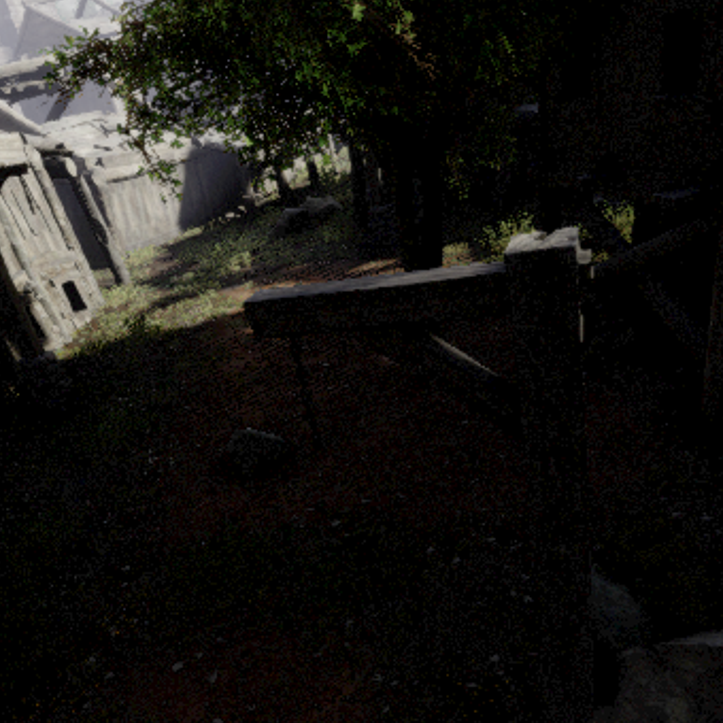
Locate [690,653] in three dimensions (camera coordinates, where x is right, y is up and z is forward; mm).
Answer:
(2934, -2622, 5747)

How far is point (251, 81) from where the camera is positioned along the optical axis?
20.3ft

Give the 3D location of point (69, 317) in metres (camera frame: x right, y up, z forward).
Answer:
(-7.84, 1.05, 18.68)

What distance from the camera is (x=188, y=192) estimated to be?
27509mm

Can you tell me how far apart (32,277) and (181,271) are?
5713 mm

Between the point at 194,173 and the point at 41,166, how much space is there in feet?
31.1

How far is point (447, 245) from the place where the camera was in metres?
19.1

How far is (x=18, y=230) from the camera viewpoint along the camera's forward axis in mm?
17239

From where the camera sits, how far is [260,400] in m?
13.2

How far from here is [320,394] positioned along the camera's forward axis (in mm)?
13023

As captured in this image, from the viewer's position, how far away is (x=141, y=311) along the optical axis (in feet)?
64.1

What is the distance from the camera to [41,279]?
58.8 feet

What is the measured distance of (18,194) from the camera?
17743 millimetres

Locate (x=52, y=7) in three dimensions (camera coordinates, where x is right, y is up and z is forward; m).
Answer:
(-28.71, 32.28, 68.38)
